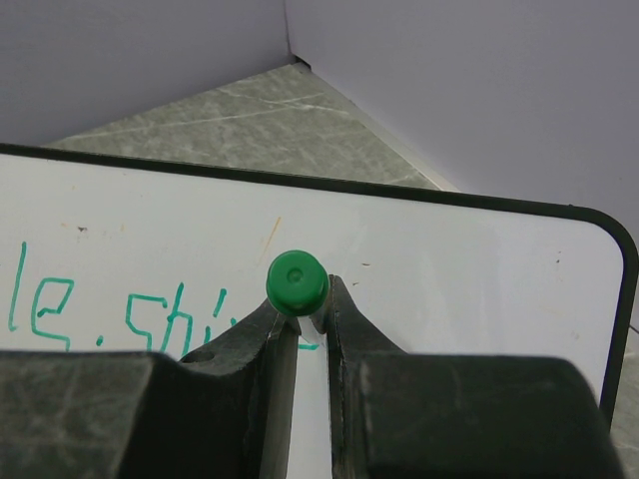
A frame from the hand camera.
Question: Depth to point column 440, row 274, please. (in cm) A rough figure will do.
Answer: Maybe 19 centimetres.

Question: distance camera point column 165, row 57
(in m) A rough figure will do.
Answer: Close to 0.61 metres.

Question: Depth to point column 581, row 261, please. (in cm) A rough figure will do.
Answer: Its depth is about 18 centimetres.

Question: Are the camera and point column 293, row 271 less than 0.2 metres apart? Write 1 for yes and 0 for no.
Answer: 1

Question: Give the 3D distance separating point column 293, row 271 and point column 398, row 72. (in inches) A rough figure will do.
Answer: Around 18 inches.

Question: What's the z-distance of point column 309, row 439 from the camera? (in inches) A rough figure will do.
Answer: Estimated at 8 inches.

